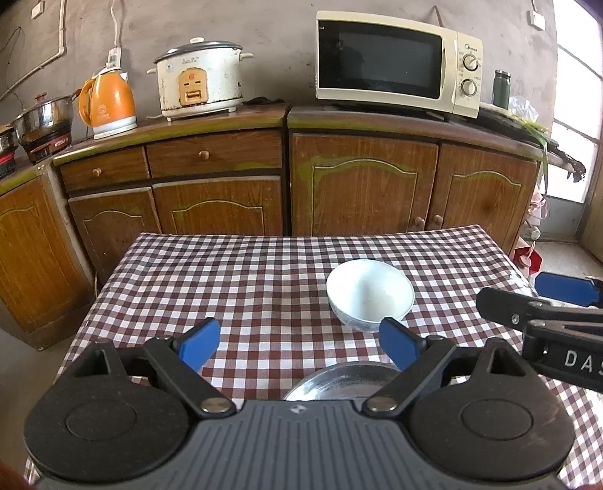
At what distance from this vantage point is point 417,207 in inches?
27.58

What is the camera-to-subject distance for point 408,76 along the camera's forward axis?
0.573 m

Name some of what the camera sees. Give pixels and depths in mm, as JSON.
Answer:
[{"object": "checked tablecloth", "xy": [244, 278], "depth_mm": 503}, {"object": "bowl", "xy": [370, 300], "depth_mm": 440}, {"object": "steel dish", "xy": [340, 383], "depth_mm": 315}, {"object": "cupboard", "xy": [361, 189], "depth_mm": 682}]

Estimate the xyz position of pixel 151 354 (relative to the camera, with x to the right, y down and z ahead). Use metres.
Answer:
(-0.050, 0.033, 0.081)

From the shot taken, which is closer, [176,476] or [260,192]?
[176,476]

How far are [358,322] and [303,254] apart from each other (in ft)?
0.797

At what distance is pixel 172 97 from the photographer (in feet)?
2.132

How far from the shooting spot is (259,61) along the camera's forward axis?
888mm

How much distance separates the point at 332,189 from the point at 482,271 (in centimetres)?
40.8

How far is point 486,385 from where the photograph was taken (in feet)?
0.194

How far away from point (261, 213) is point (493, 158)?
66.8cm

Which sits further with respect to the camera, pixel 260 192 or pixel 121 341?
pixel 260 192

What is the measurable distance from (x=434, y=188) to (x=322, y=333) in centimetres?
50.8

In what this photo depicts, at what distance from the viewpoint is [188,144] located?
63.0 centimetres

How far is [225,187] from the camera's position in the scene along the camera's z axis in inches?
27.61

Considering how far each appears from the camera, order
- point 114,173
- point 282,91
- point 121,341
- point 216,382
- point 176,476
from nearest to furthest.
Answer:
point 176,476, point 216,382, point 121,341, point 114,173, point 282,91

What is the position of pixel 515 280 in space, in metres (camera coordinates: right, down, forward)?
(0.454, 0.053, 0.459)

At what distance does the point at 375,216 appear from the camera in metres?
0.723
